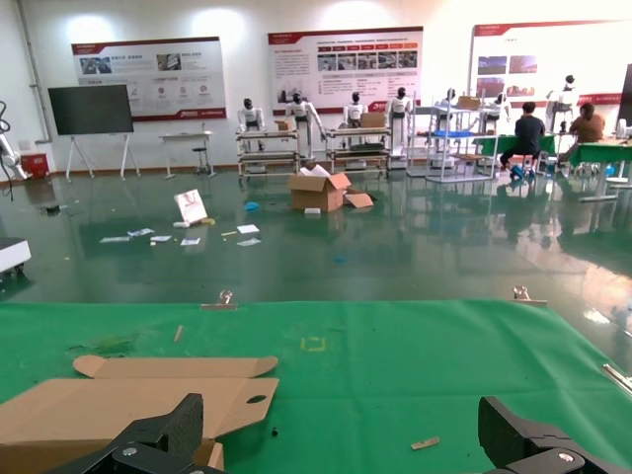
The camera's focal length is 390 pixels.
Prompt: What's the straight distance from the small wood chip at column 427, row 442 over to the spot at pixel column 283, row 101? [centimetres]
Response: 764.3 cm

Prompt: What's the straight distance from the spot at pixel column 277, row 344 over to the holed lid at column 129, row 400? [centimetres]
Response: 23.1 cm

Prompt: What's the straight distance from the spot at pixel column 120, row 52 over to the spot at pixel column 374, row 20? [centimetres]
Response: 463.6 cm

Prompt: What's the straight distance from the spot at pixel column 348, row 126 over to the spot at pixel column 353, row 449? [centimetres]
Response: 714.3 cm

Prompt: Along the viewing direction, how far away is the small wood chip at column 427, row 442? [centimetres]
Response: 43.3 cm

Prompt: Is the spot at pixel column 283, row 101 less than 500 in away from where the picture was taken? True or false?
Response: true

